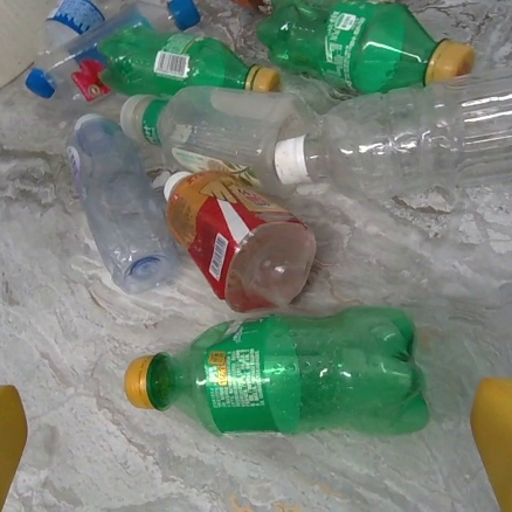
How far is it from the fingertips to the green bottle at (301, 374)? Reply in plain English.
The distance from the fingertips to the green bottle at (301, 374) is 12.2 cm.

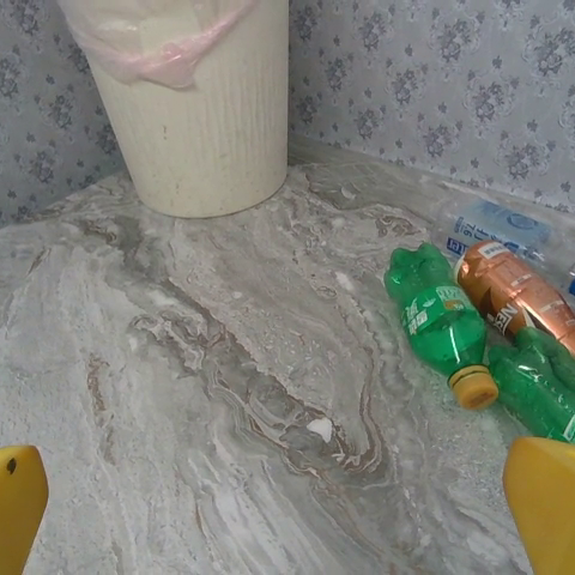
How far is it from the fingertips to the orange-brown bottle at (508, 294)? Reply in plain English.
The distance from the fingertips to the orange-brown bottle at (508, 294) is 36.0 cm.

